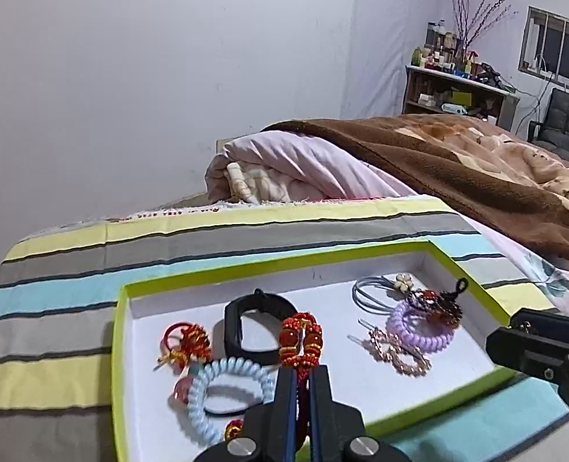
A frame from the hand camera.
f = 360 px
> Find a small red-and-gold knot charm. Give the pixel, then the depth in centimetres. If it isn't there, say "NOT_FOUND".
x=184, y=344, 22.2 centimetres
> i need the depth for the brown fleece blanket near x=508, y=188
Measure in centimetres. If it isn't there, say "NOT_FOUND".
Approximately 62.0 centimetres
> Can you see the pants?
No
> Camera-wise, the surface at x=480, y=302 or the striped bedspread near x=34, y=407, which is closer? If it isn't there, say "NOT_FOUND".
The striped bedspread near x=34, y=407
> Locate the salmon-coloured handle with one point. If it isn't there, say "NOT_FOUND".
NOT_FOUND
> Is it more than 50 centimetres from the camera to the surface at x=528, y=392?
No
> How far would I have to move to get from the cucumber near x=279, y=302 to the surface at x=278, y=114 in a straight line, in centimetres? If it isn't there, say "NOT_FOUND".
NOT_FOUND
